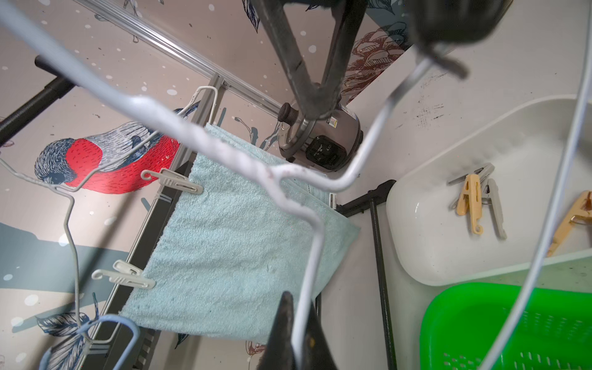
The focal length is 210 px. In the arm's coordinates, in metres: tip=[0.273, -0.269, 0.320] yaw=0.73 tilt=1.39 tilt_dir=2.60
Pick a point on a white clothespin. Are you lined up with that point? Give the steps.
White clothespin: at (173, 180)
Where the gripper would land, going straight down: (550, 348)
Gap right in the picture ≈ -0.170 m
Gap up in the picture ≈ 0.165 m
Picture right, in the arm's axes = (cos(yaw), sin(yaw)) = (cos(0.73), sin(0.73)) = (0.745, 0.667)
Picture up, in the arm's axes = (-sin(yaw), cos(yaw)) = (-0.667, 0.745)
Move = gap right × picture right + gap up × picture up = -0.170 × (0.745, 0.667) + 0.165 × (-0.667, 0.745) = (-0.237, 0.010) m
New position = tip + move = (0.273, -0.269) + (-0.237, 0.010) = (0.036, -0.259) m
Distance to move = √((-0.237)² + 0.010²) = 0.237 m
Lined up (within 0.02 m)? 0.237 ≥ 0.02, so no
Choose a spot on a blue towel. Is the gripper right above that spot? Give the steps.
Blue towel: at (229, 257)
Where the gripper would land, going straight down: (550, 348)
Gap right in the picture ≈ -0.247 m
Gap up in the picture ≈ 0.120 m
Picture right, in the arm's axes = (cos(yaw), sin(yaw)) = (cos(0.73), sin(0.73)) = (0.745, 0.667)
Picture up, in the arm's axes = (-sin(yaw), cos(yaw)) = (-0.667, 0.745)
Move = gap right × picture right + gap up × picture up = -0.247 × (0.745, 0.667) + 0.120 × (-0.667, 0.745) = (-0.264, -0.075) m
New position = tip + move = (0.273, -0.269) + (-0.264, -0.075) = (0.009, -0.344) m
Distance to move = √((-0.264)² + (-0.075)²) = 0.274 m
Lined up (within 0.02 m)? 0.274 ≥ 0.02, so no
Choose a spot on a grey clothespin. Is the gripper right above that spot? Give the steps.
Grey clothespin: at (490, 194)
Where the gripper would land, going straight down: (550, 348)
Gap right in the picture ≈ 0.042 m (measured in the arm's xy plane; from this camera angle, the point appears left of the landing spot)
Gap up in the picture ≈ 0.154 m
Picture right, in the arm's axes = (cos(yaw), sin(yaw)) = (cos(0.73), sin(0.73)) = (0.745, 0.667)
Picture up, in the arm's axes = (-sin(yaw), cos(yaw)) = (-0.667, 0.745)
Move = gap right × picture right + gap up × picture up = 0.042 × (0.745, 0.667) + 0.154 × (-0.667, 0.745) = (-0.071, 0.143) m
New position = tip + move = (0.273, -0.269) + (-0.071, 0.143) = (0.202, -0.126) m
Distance to move = √((-0.071)² + 0.143²) = 0.160 m
Lined up (within 0.02 m)? 0.160 ≥ 0.02, so no
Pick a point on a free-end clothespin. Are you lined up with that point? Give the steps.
Free-end clothespin: at (128, 278)
Where the gripper would land, going straight down: (550, 348)
Gap right in the picture ≈ -0.276 m
Gap up in the picture ≈ 0.075 m
Picture right, in the arm's axes = (cos(yaw), sin(yaw)) = (cos(0.73), sin(0.73)) = (0.745, 0.667)
Picture up, in the arm's axes = (-sin(yaw), cos(yaw)) = (-0.667, 0.745)
Move = gap right × picture right + gap up × picture up = -0.276 × (0.745, 0.667) + 0.075 × (-0.667, 0.745) = (-0.256, -0.128) m
New position = tip + move = (0.273, -0.269) + (-0.256, -0.128) = (0.017, -0.397) m
Distance to move = √((-0.256)² + (-0.128)²) = 0.286 m
Lined up (within 0.02 m)? 0.286 ≥ 0.02, so no
